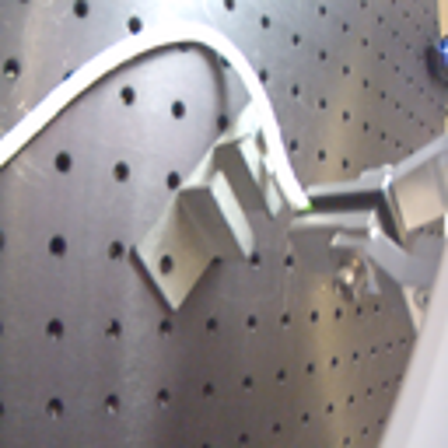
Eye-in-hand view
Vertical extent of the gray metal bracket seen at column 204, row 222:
2.9 centimeters
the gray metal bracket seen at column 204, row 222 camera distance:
15.5 centimeters
